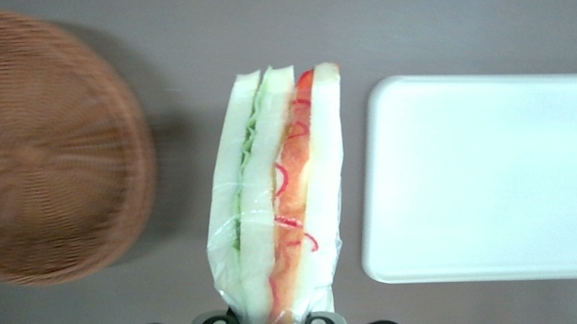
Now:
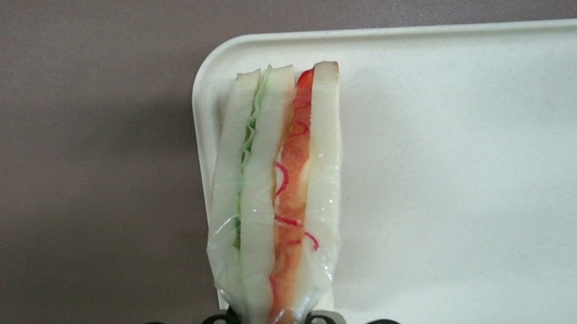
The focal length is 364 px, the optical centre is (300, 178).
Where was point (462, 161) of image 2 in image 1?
[488, 134]
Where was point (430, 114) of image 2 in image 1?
[475, 111]
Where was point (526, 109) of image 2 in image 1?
[517, 111]
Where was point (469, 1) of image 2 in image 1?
[495, 63]
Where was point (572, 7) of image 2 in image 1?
[537, 68]
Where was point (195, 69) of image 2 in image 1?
[371, 87]
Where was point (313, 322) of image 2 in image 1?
on the gripper
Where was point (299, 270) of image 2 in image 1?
moved
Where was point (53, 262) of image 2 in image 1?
hidden
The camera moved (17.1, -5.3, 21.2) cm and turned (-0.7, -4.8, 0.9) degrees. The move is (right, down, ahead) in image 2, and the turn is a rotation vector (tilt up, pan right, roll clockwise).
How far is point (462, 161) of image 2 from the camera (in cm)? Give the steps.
In image 1: (488, 134)
Lens distortion: small
Without the rotation = (488, 134) rotated by (0.7, 4.8, -0.9) degrees = (528, 124)
Disparity in x = 528 − 462 = 66 px
Pixels from centre = 528 − 300 = 228 px
Depth = (focal length × move right − pixels from centre × move ahead) ÷ disparity = (364 × 17.1 − 228 × 21.2) ÷ 66 = (6224.4 − 4833.6) ÷ 66 = 1390.8 ÷ 66 = 21.1 cm
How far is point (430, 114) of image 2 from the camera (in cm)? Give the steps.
In image 1: (475, 111)
Lens distortion: small
Without the rotation = (475, 111) rotated by (0.7, 4.8, -0.9) degrees = (514, 100)
Disparity in x = 514 − 430 = 84 px
Pixels from centre = 514 − 300 = 214 px
Depth = (focal length × move right − pixels from centre × move ahead) ÷ disparity = (364 × 17.1 − 214 × 21.2) ÷ 84 = (6224.4 − 4536.8) ÷ 84 = 1687.6 ÷ 84 = 20.1 cm
